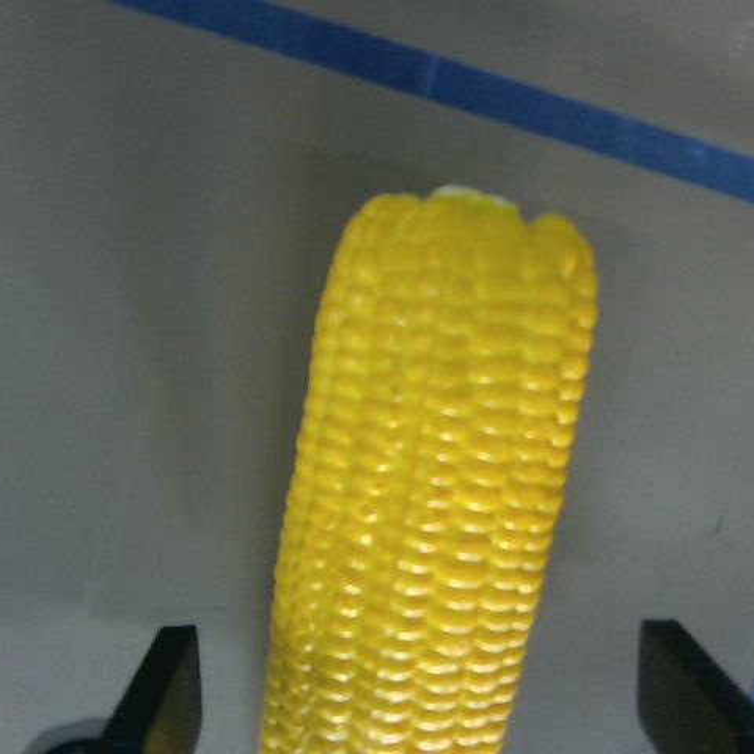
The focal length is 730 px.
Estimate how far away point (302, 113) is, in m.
0.156
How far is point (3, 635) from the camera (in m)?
0.159
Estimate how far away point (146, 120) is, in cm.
15.3
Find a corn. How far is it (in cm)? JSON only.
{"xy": [457, 313], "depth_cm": 11.8}
